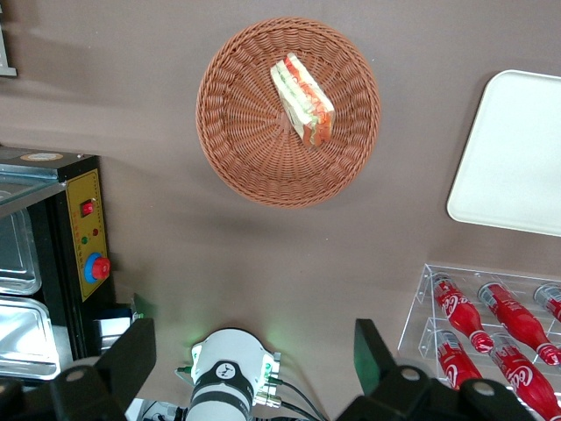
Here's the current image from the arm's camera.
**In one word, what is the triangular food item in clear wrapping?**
Sandwich

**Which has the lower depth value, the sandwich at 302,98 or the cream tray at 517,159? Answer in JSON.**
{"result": "sandwich"}

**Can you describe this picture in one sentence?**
A robot's camera looks down on a grey-brown table with a wrapped sandwich in a round woven basket, a white tray, a clear bin of red bottles, and a black appliance with a yellow control panel.

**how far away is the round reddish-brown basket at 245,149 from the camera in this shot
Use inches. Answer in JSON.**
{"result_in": 23.8}

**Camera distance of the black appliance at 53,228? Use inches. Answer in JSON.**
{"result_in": 21.0}

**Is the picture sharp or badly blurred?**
Mostly sharp and clear

